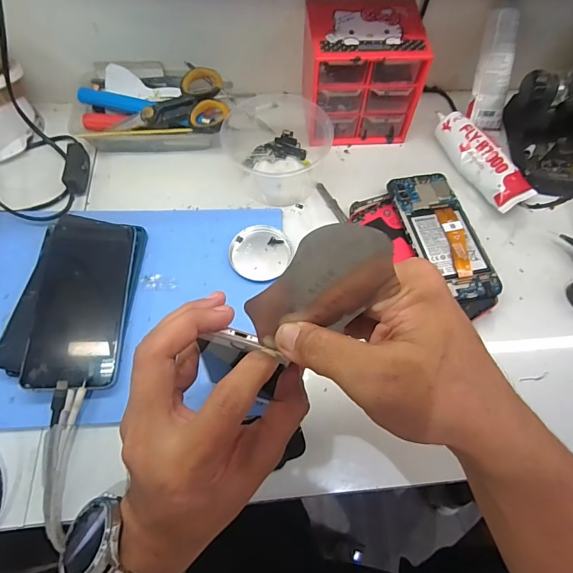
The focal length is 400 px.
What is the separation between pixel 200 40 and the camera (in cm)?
46.9

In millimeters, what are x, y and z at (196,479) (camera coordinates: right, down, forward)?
(-44, 94, 200)

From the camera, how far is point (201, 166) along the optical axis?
478 millimetres

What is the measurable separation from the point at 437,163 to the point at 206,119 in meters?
0.283

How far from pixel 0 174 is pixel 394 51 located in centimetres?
45.2

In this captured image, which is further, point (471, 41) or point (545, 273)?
point (471, 41)

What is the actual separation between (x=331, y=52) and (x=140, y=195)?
0.256m

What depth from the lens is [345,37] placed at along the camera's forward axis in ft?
1.324

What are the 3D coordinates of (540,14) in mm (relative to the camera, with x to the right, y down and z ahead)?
(301, -323, 446)

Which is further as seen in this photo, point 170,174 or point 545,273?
point 170,174

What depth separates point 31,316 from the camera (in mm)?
367

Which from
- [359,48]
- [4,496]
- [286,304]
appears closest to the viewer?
[286,304]

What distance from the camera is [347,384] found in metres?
0.176

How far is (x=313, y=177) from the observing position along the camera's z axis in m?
0.472

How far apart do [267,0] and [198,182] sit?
215 millimetres

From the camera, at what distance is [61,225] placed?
0.401 m

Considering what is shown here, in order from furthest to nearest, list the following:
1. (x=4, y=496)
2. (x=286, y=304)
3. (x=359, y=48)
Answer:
(x=359, y=48) > (x=4, y=496) > (x=286, y=304)

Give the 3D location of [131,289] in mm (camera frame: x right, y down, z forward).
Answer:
(-149, 2, 393)

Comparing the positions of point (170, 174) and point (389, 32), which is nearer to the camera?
point (389, 32)

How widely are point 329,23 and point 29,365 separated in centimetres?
43.6

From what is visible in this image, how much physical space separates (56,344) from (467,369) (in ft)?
1.098

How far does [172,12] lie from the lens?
17.48 inches

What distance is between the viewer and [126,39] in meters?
0.471
